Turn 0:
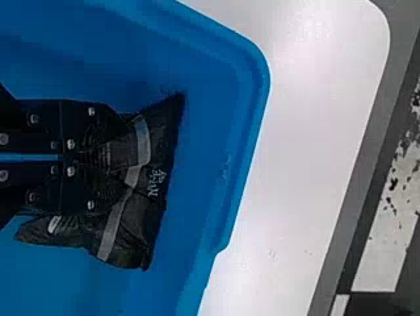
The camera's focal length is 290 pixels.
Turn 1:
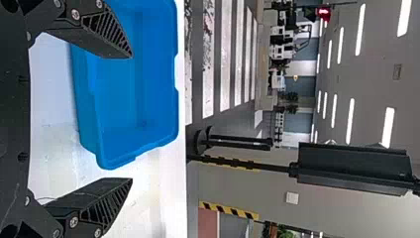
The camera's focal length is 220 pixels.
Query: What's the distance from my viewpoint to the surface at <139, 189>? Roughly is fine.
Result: About 0.5 m.
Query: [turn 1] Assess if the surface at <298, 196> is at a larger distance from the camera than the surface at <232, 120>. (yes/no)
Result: No.
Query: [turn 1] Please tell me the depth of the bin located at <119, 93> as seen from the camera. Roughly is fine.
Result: The camera is 0.5 m from the bin located at <119, 93>.
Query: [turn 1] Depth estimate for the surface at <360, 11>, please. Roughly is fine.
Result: Around 5.4 m.
